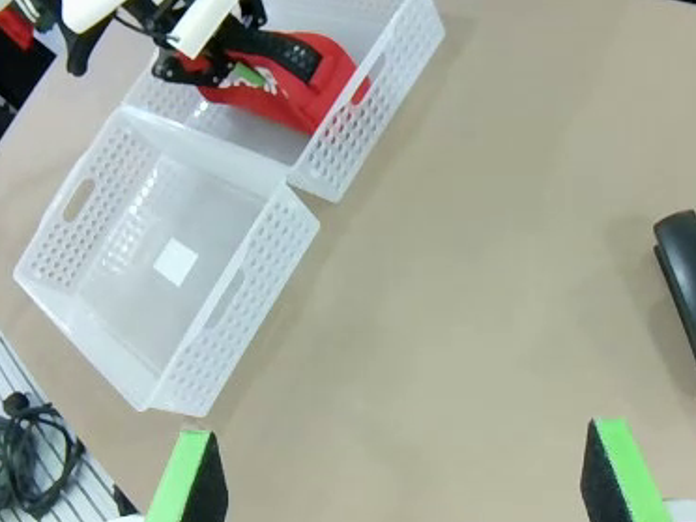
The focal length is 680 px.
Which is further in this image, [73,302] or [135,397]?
[73,302]

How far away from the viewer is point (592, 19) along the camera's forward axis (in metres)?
0.523

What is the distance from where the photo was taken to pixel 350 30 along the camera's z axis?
2.165ft

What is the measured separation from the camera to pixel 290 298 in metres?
0.561

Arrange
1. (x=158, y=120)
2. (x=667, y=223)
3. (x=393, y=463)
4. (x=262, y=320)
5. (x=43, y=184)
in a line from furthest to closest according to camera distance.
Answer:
1. (x=43, y=184)
2. (x=158, y=120)
3. (x=262, y=320)
4. (x=393, y=463)
5. (x=667, y=223)

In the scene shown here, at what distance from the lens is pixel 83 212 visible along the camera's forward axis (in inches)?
27.37

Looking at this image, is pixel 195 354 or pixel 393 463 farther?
pixel 195 354

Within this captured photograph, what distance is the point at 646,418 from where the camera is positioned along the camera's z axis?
382mm

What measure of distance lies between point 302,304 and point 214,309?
0.256 feet

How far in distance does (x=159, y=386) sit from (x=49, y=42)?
1.822 m

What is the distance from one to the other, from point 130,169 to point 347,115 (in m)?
0.301

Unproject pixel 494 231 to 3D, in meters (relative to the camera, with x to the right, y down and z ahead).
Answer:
(0.107, -0.022, 0.490)

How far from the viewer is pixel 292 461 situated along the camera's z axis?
0.497 m

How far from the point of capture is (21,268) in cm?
66.4

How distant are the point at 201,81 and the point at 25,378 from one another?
1.928ft

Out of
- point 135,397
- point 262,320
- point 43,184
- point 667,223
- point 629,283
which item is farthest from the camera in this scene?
point 43,184

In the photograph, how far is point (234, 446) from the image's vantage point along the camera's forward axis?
528mm

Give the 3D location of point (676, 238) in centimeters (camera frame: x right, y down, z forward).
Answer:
(19.5, -1.3, 37.2)

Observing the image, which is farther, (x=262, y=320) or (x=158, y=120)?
(x=158, y=120)

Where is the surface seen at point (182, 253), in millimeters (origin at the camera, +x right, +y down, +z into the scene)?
(-161, -7, 648)

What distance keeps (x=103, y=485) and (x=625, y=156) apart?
2.250ft

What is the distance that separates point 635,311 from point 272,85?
36.5 cm

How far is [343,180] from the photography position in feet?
1.870
